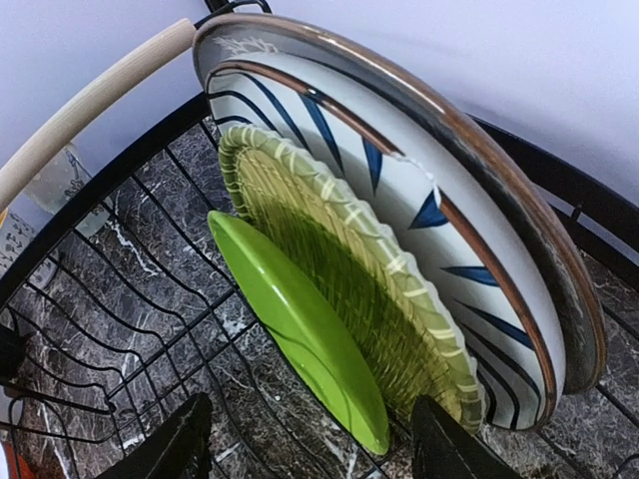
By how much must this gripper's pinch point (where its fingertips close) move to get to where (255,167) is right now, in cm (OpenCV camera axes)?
(-2.5, -8.4, 5.5)

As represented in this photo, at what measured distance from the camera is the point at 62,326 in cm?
35.3

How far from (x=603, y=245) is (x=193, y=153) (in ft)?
1.600

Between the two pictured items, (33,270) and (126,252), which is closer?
(33,270)

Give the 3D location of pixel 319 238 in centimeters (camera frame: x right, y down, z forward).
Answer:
(0.4, -0.1, 14.3)

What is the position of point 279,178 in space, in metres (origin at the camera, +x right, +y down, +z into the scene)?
(-0.013, -0.025, 0.138)

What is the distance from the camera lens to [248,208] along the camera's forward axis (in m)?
0.186

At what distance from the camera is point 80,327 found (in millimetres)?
337

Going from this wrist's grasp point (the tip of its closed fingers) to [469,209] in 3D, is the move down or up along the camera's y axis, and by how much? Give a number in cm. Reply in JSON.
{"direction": "up", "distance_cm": 5.8}

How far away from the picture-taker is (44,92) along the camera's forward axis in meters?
0.397

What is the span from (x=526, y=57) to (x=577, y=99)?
0.046m

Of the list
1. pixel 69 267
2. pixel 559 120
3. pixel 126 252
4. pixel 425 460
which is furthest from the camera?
pixel 69 267

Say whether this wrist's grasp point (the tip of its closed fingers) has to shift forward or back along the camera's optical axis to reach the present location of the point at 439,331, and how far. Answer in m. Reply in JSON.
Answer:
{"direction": "back", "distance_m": 0.017}

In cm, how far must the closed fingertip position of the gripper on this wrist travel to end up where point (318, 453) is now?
13.8

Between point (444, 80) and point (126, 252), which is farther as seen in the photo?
point (126, 252)

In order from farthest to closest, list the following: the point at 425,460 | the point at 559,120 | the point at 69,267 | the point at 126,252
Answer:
the point at 69,267
the point at 126,252
the point at 559,120
the point at 425,460

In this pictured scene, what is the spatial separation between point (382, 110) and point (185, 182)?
402mm

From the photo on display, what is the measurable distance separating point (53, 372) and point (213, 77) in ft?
1.331

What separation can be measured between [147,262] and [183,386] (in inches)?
6.34

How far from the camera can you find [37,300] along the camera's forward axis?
0.407 m

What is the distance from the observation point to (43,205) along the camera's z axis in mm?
367

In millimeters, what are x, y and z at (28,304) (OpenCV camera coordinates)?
(-451, 103, 412)

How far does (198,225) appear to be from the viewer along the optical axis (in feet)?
1.186

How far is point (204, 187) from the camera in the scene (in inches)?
15.65

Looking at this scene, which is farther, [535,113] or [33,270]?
[535,113]

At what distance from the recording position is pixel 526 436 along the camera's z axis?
0.159m

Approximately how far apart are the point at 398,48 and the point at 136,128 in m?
0.468
